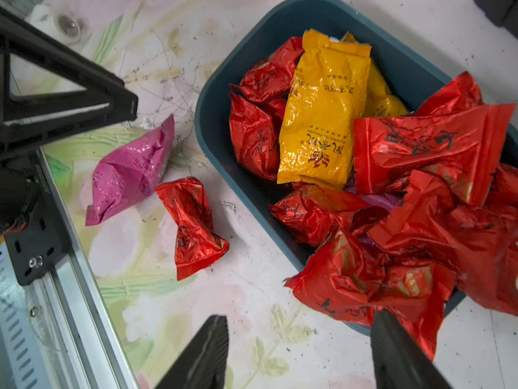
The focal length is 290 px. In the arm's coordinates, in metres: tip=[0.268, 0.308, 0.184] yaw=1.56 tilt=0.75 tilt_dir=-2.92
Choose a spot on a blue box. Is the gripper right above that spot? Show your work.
Blue box: pixel (319, 13)
Going straight down, the gripper lands at: (323, 296)
Offset right in the image ≈ -0.006 m
Offset up in the image ≈ 0.213 m
Image right, in the arm's axes = (cos(yaw), sin(yaw)) = (cos(1.56), sin(1.56)) = (0.011, 1.000)
Image up, in the arm's axes = (-sin(yaw), cos(yaw)) = (-1.000, 0.011)
Move = offset right · image right + offset up · image up = -0.006 · (0.011, 1.000) + 0.213 · (-1.000, 0.011) = (-0.213, -0.004) m
Target = tip + move = (0.268, 0.308) + (-0.213, -0.004) = (0.055, 0.304) m
Distance to move = √((-0.213)² + (-0.004)²) = 0.213 m
Lined up (within 0.02 m)? 0.213 ≥ 0.02, so no
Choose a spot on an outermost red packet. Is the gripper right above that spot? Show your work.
Outermost red packet: pixel (200, 246)
Going straight down, the gripper lands at: (323, 296)
Offset right in the image ≈ -0.128 m
Offset up in the image ≈ 0.025 m
Image right, in the arm's axes = (cos(yaw), sin(yaw)) = (cos(1.56), sin(1.56)) = (0.011, 1.000)
Image up, in the arm's axes = (-sin(yaw), cos(yaw)) = (-1.000, 0.011)
Move = offset right · image right + offset up · image up = -0.128 · (0.011, 1.000) + 0.025 · (-1.000, 0.011) = (-0.026, -0.128) m
Target = tip + move = (0.268, 0.308) + (-0.026, -0.128) = (0.242, 0.180) m
Distance to move = √((-0.026)² + (-0.128)²) = 0.131 m
Lined up (within 0.02 m)? 0.131 ≥ 0.02, so no
